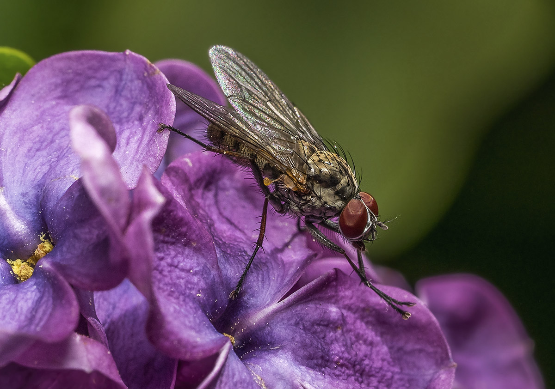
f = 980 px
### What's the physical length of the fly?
1.2 cm

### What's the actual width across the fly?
0.6 cm

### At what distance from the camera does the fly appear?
3.5 cm

